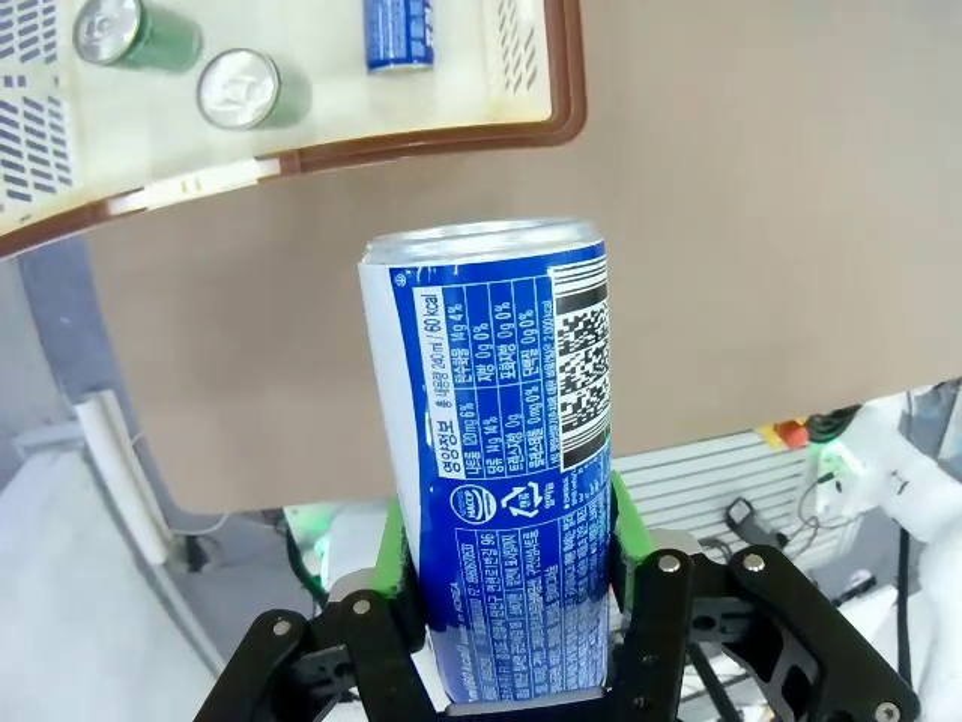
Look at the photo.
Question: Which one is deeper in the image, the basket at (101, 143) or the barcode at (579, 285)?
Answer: Of the barcode at (579, 285) and the basket at (101, 143), the one with the larger depth is the basket.

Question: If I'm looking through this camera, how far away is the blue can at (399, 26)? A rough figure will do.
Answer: The camera's distance to the blue can at (399, 26) comes out to 13 inches.

